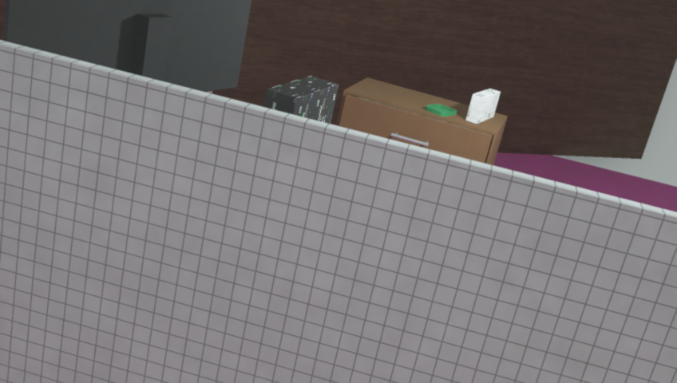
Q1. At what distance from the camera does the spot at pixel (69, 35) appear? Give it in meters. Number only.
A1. 1.26

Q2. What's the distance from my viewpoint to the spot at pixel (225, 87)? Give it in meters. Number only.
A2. 1.64

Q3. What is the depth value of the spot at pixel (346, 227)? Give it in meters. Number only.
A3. 0.97

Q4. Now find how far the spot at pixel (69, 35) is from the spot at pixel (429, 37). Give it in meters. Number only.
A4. 4.00

